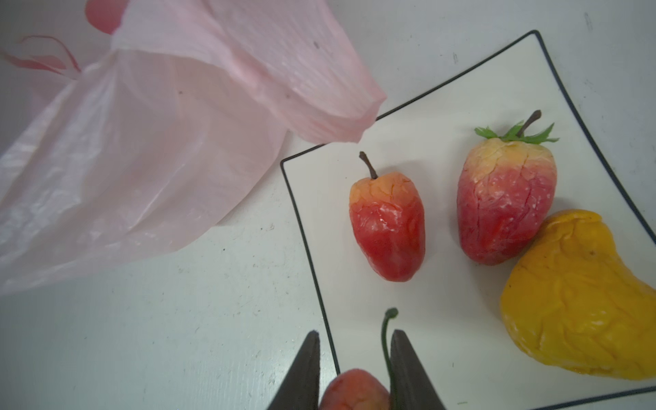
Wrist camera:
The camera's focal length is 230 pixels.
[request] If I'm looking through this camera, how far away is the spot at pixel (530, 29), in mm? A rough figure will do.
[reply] 184 mm
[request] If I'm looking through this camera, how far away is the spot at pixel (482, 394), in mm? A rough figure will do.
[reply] 149 mm
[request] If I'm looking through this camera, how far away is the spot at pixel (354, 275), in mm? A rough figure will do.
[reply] 180 mm
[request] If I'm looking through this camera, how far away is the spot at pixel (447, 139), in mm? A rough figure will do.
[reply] 182 mm
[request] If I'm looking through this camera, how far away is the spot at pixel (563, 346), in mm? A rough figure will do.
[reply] 101 mm
